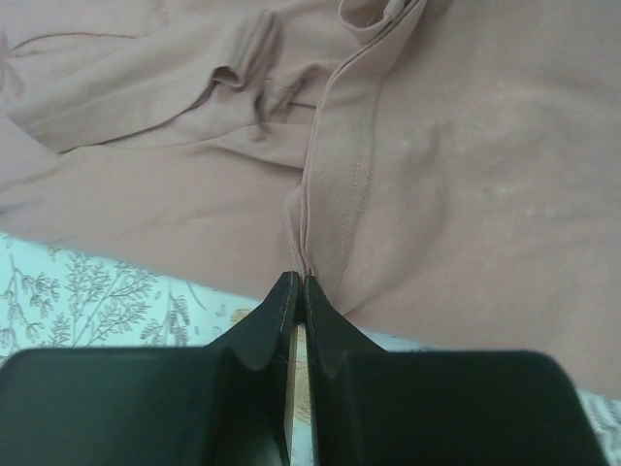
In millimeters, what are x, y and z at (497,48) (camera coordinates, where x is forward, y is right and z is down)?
(175, 91, -88)

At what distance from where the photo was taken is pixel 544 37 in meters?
0.170

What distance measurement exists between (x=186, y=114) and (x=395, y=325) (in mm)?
166

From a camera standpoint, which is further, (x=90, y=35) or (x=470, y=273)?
(x=90, y=35)

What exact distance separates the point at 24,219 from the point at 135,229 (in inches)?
3.32

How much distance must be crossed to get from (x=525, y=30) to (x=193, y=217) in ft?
0.651

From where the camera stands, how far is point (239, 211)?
0.226 m

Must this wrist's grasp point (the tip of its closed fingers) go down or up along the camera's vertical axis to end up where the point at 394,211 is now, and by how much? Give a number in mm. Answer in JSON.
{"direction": "up", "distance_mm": 29}

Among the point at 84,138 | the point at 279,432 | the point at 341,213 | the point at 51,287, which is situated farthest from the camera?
the point at 51,287

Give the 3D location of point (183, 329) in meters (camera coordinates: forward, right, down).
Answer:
(0.243, -0.076, 0.059)

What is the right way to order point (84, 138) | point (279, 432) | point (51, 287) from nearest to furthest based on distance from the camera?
point (279, 432), point (84, 138), point (51, 287)

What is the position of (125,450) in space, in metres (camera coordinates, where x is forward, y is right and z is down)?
(0.028, -0.013, 0.016)

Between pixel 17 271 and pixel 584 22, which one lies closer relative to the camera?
pixel 584 22

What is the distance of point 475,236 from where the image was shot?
18.0 centimetres

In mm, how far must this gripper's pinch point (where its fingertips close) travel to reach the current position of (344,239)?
31

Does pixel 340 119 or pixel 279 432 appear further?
pixel 340 119

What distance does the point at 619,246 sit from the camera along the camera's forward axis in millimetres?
170

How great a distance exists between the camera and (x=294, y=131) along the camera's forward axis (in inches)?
8.22

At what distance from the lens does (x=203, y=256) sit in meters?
0.232

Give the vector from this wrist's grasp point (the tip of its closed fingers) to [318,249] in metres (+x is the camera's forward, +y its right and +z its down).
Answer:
(0.009, 0.008, -0.012)

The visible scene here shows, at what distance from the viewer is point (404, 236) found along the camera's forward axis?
17.3 cm

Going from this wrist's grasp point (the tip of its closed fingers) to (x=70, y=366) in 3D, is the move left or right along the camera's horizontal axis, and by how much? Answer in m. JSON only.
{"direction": "left", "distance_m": 0.019}

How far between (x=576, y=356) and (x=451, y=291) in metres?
0.061

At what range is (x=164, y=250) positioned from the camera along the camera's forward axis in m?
0.243

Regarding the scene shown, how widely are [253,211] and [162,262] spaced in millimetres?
71

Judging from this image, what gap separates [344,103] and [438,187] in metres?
0.058

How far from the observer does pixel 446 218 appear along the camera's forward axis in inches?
7.10
